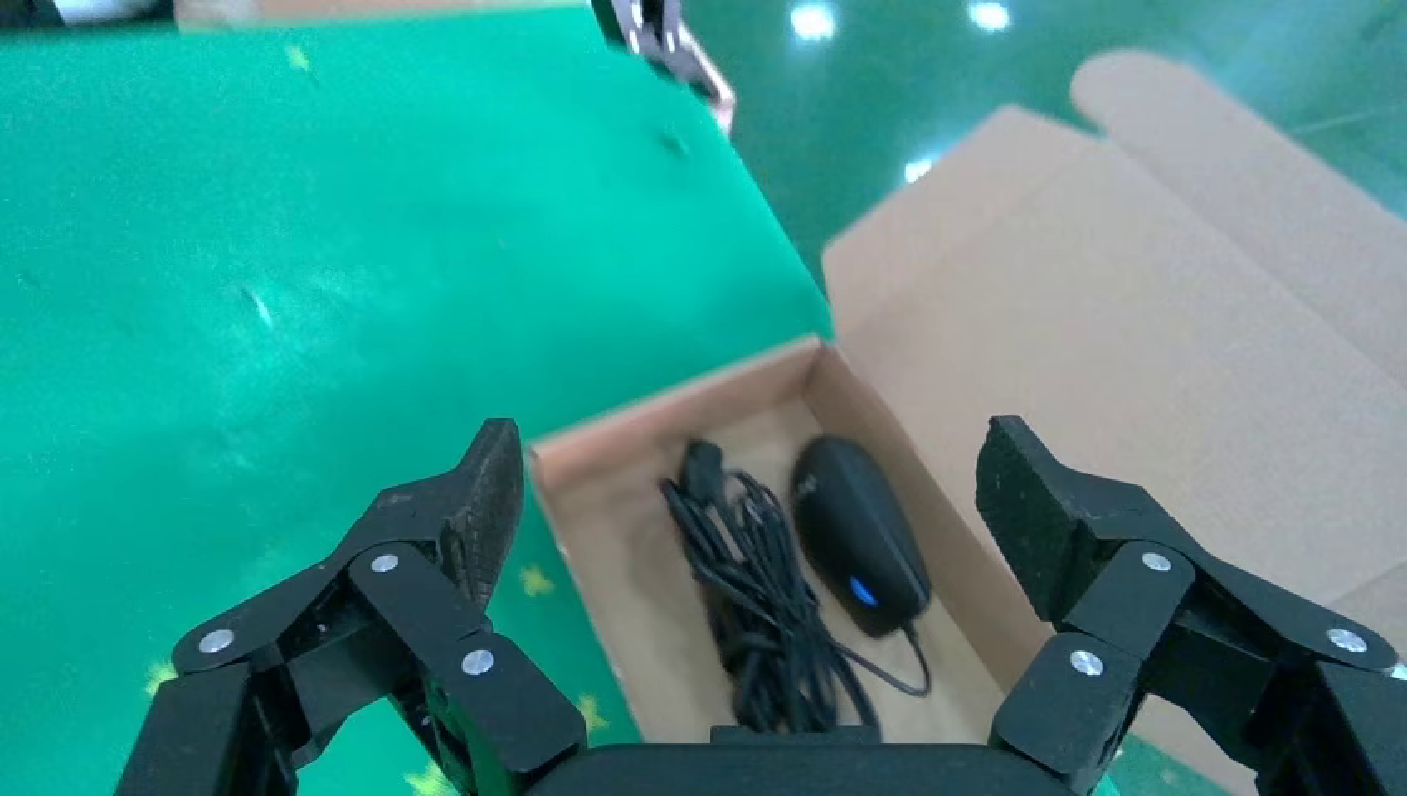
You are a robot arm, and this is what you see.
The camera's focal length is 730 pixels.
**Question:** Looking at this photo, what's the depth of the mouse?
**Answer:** about 0.354 meters

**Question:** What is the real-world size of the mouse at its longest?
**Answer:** about 0.102 meters

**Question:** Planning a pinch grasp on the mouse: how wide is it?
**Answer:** about 0.052 meters

